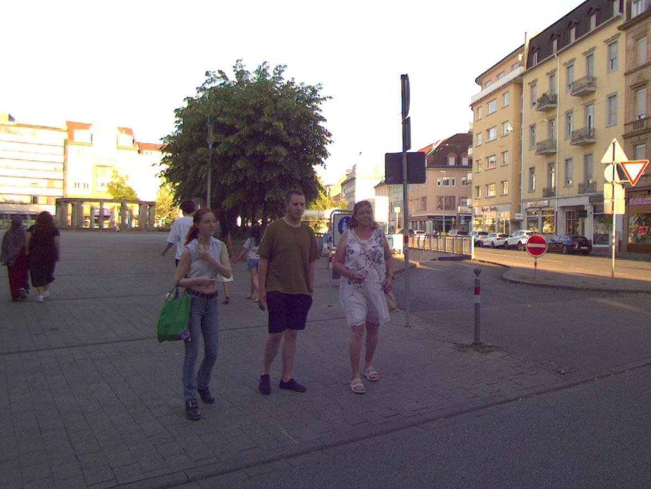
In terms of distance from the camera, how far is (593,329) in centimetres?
801

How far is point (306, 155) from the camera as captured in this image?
20.4 m

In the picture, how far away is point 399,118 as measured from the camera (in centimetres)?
766

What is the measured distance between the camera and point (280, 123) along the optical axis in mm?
18171

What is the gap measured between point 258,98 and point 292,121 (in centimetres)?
142

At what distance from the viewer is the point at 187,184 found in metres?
23.7

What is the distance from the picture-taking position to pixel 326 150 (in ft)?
71.2

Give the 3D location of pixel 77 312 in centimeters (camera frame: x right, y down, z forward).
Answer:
(-387, 101, 887)

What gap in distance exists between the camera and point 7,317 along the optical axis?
8.39m

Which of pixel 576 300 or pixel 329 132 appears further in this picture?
pixel 329 132

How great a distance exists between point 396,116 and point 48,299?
691 cm

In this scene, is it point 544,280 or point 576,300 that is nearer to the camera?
point 576,300

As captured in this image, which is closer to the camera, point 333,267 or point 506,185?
point 333,267

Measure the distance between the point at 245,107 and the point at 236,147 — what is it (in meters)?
1.40

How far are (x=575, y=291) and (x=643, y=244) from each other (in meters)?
28.4

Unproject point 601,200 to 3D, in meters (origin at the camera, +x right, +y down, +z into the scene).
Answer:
(8.68, -1.33, 16.44)

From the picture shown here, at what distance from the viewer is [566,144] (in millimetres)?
45125

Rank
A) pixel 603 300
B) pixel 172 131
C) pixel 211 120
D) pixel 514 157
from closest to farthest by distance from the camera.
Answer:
pixel 603 300, pixel 211 120, pixel 172 131, pixel 514 157

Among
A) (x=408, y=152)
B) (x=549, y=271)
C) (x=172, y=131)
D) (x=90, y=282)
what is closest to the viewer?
(x=408, y=152)

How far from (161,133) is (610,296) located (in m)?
20.7

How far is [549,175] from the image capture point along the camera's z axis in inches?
1933

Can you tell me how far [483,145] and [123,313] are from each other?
196ft

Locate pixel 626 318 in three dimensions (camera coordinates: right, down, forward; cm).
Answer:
(515, 122, 898)
